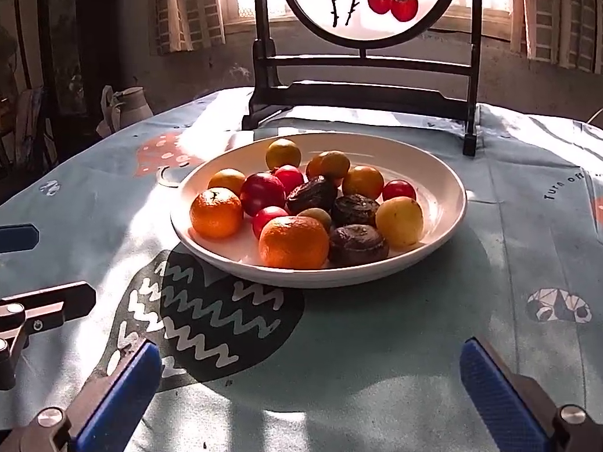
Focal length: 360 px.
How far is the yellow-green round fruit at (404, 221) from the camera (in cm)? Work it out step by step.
Physical size ~ 3.5 cm
Edges: (376, 228), (423, 217)
Apparent size = sqrt((423 - 376)**2 + (228 - 217)**2) = 48 px
Depth = focal length * physical size / apparent size = 360 * 3.5 / 48 = 26.2 cm
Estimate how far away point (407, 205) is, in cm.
25.0
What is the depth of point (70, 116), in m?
1.460
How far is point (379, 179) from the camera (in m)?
0.311
